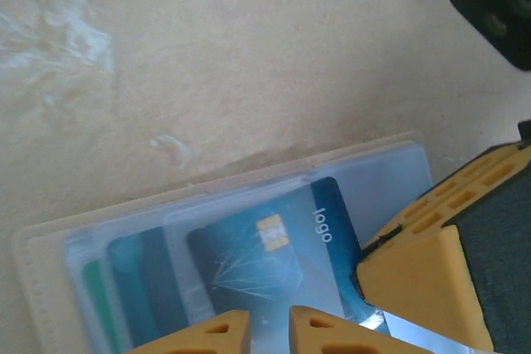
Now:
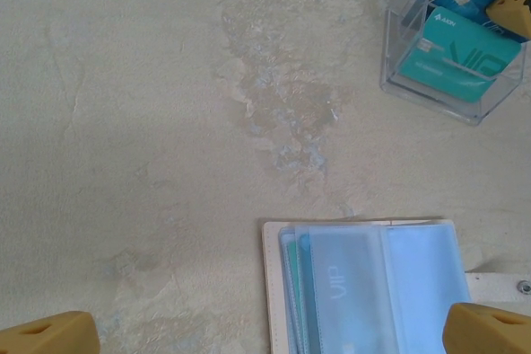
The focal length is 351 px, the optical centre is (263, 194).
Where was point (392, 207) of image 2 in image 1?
[278, 121]
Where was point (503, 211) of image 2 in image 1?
[479, 94]
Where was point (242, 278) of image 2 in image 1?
out of view
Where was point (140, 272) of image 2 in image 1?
out of view
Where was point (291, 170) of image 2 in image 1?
[17, 76]
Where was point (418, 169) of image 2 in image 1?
[329, 34]
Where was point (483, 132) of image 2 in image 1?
out of view
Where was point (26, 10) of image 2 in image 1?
out of view
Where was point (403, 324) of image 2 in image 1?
hidden
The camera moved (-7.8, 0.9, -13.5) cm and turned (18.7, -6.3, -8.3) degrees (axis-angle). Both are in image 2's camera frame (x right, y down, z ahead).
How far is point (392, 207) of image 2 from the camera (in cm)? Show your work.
In image 1: (278, 121)
Lens distortion: small
Without the rotation = (278, 121) rotated by (-18.7, 6.3, 8.3) degrees = (319, 242)
Shift in x = 319 − 392 = -73 px
Pixels from centre = 319 − 263 = 56 px
Depth = (focal length × move right − pixels from centre × move ahead) / shift = (351 × (-7.8) − 56 × (-13.5)) / (-73) = (-2737.8 − (-756)) / (-73) = -1981.8 / (-73) = 27.1 cm
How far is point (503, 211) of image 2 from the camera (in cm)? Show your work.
In image 1: (479, 94)
Lens distortion: small
Without the rotation = (479, 94) rotated by (-18.7, 6.3, 8.3) degrees = (535, 244)
Shift in y = 244 − 211 = 33 px
Pixels from centre = 244 − 194 = 50 px
Depth = (focal length × move down − pixels from centre × move ahead) / shift = (351 × 0.9 − 50 × (-13.5)) / 33 = (315.9 − (-675)) / 33 = 990.9 / 33 = 30.0 cm
